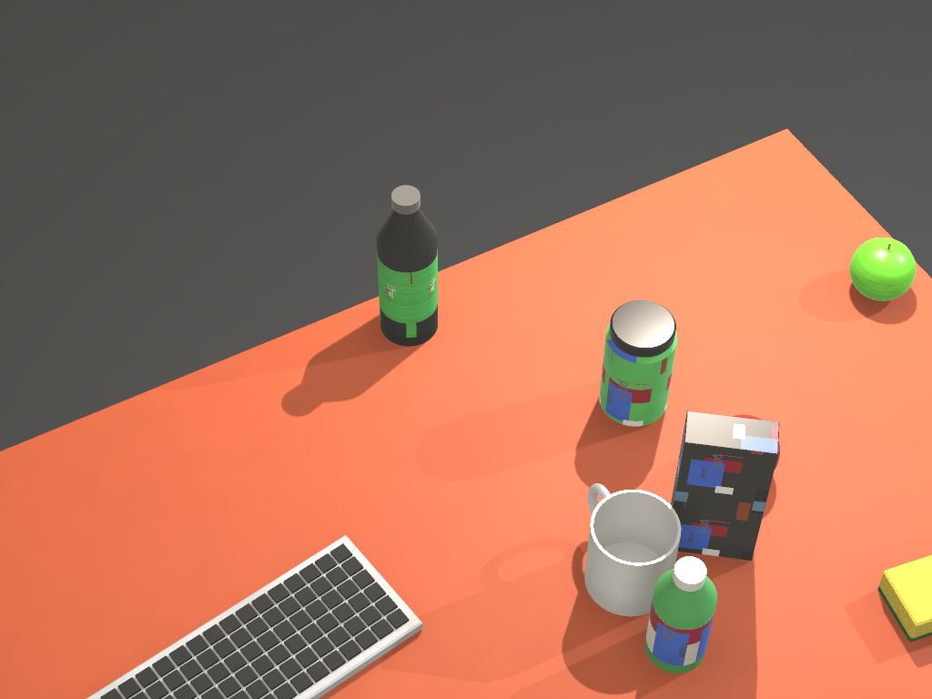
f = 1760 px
the bottle near [681, 617] depth value (meters):
1.6
the point at [698, 659] distance from viewpoint (meters):
1.7
the point at [498, 135] depth (from camera) (meters):
3.1
camera-to-point at [339, 617] distance (meters):
1.7
the box near [724, 482] distance to camera (meters):
1.7
the mug near [630, 540] camera range (meters):
1.8
farther from lens, the point at [374, 291] or the point at [670, 442]:
point at [374, 291]
distant one of the point at [366, 289], the point at [350, 661]:
point at [366, 289]
